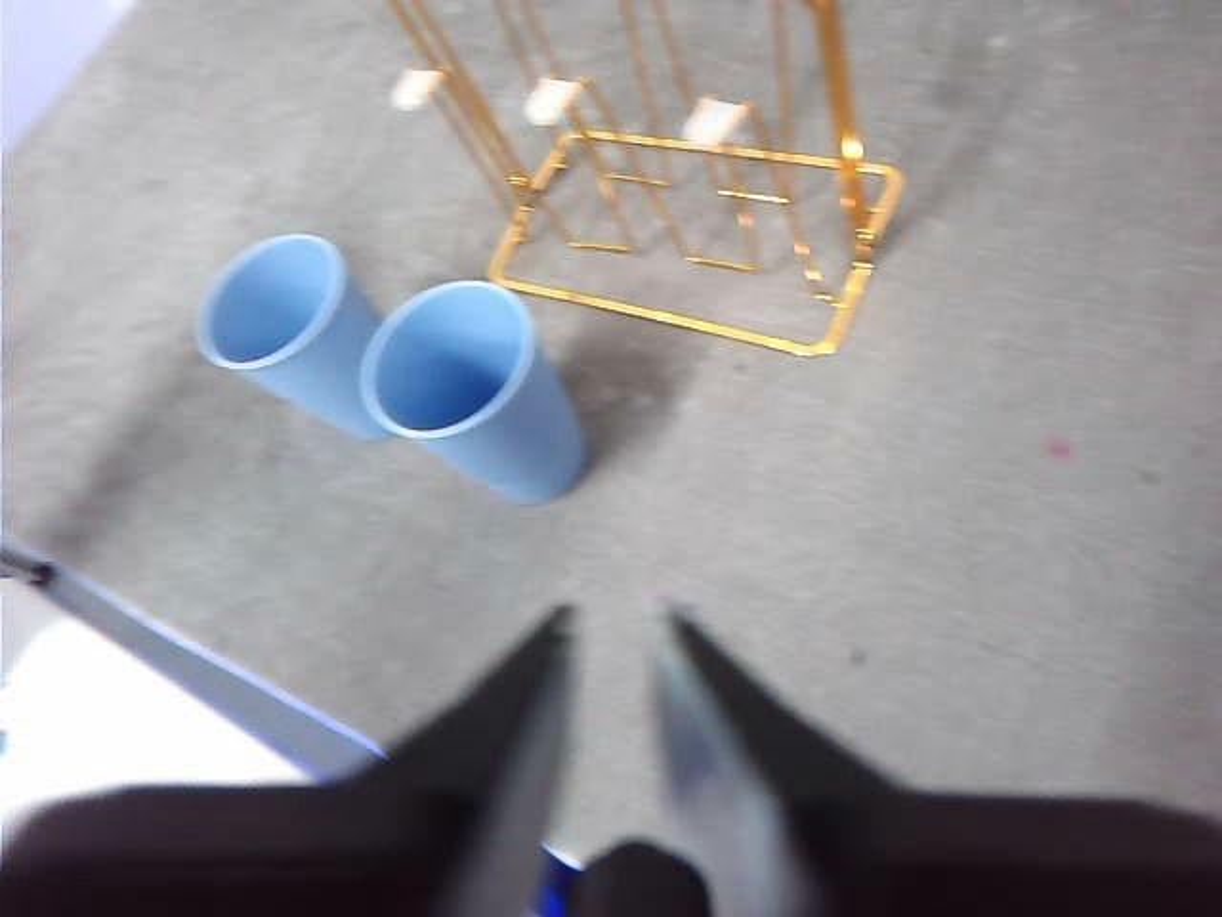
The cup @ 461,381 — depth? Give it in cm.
44.5 cm
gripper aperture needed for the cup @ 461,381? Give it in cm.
7.5 cm
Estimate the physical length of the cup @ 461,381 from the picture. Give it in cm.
11.3 cm
